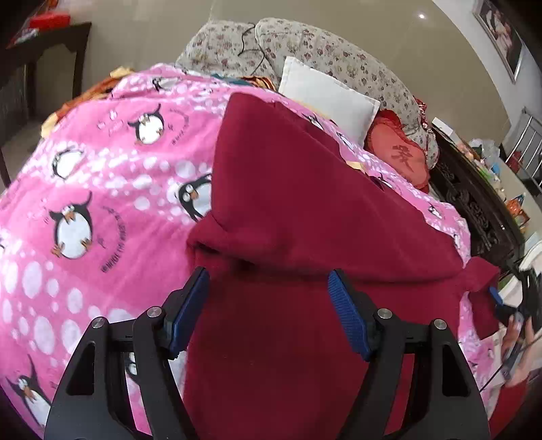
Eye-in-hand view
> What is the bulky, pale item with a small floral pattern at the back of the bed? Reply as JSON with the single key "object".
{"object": "rolled-up floral bedding"}
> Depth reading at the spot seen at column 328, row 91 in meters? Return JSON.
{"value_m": 0.614}
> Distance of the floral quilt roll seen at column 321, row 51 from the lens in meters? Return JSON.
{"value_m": 0.600}
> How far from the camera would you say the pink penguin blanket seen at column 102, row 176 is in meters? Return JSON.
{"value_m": 0.141}
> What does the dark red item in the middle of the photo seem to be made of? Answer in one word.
Fabric
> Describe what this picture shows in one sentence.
A dark red garment lies partly folded on a bed with a pink penguin-patterned cover, with black gripper fingers in front of it and a bundle of floral bedding behind.
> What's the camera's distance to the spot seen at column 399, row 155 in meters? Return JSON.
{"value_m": 0.712}
